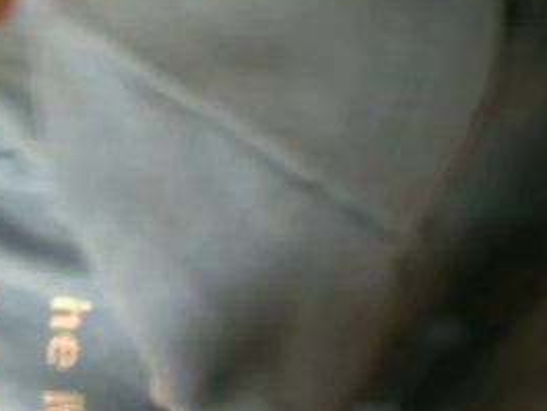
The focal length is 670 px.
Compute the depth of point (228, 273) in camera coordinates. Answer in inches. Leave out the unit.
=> 4.0
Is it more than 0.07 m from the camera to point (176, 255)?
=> yes
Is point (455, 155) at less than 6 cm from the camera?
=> no
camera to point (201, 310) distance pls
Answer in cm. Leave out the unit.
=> 10.2
